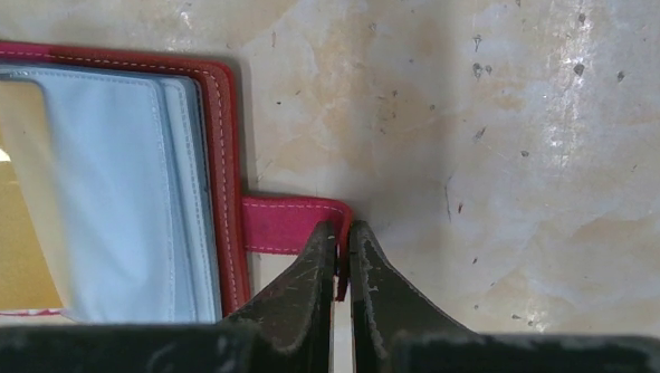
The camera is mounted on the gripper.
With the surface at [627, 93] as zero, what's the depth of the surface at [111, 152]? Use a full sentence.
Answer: The camera's distance to the surface at [111, 152] is greater than its distance to the surface at [627, 93] by 0.028 metres.
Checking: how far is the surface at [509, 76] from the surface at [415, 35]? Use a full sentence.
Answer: The direct distance between the surface at [509, 76] and the surface at [415, 35] works out to 0.026 metres.
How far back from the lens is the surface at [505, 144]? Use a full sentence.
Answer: From where the picture was taken, the surface at [505, 144] is about 0.129 metres away.
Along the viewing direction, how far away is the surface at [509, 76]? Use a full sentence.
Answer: Seen from the camera, the surface at [509, 76] lies at a depth of 0.120 metres.
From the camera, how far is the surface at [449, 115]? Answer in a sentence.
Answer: The distance from the camera to the surface at [449, 115] comes out to 0.129 metres.
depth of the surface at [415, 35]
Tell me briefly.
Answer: The scene depth at the surface at [415, 35] is 0.121 metres.
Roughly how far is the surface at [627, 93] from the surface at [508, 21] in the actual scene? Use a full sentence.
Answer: Between the surface at [627, 93] and the surface at [508, 21], the distance is 0.035 metres.
